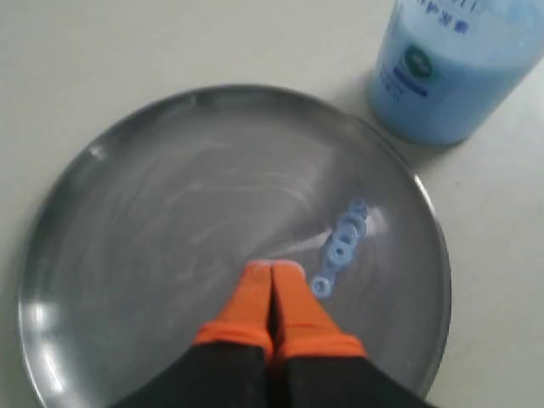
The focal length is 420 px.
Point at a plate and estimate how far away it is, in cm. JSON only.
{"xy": [219, 178], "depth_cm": 28.8}
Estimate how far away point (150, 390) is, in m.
0.061
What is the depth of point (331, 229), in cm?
27.3
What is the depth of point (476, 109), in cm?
24.9
